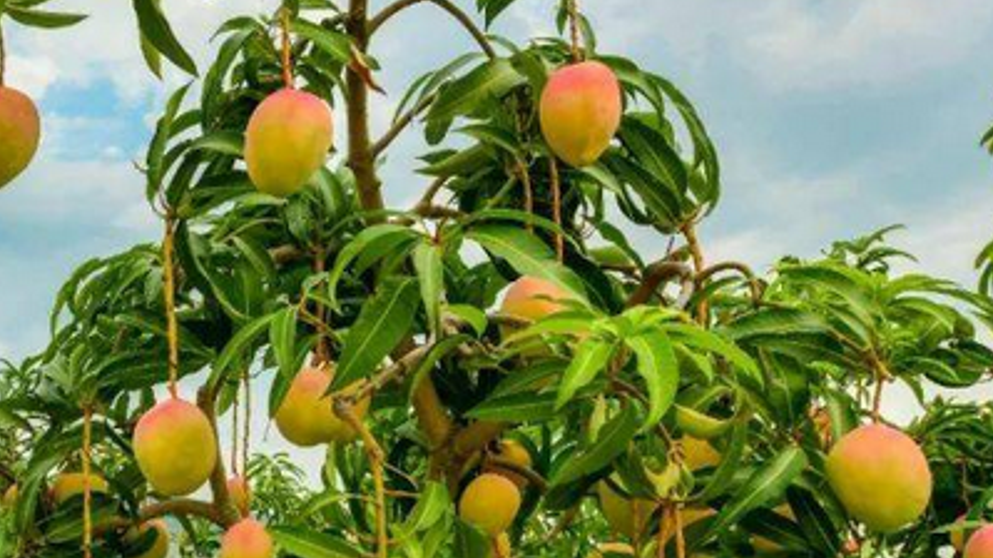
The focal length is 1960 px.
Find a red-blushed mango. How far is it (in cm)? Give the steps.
Location: (879, 477)
Edge pixels: (844, 434), (914, 519)
Span in pixels = sqrt((914 - 844)^2 + (519 - 434)^2) = 110 px
Actual span ≈ 11.0 cm
Depth = focal length * actual span / span in pixels = 1960 * 11.0 / 110 = 196.0 cm
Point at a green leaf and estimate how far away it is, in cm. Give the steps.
Location: (377, 330)
Edge pixels: (337, 387), (411, 280)
Span in pixels = sqrt((411 - 337)^2 + (387 - 280)^2) = 130 px
Actual span ≈ 12.3 cm
Depth = focal length * actual span / span in pixels = 1960 * 12.3 / 130 = 185.4 cm
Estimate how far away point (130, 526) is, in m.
2.30
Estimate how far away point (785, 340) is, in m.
2.02
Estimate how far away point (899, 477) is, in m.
1.96
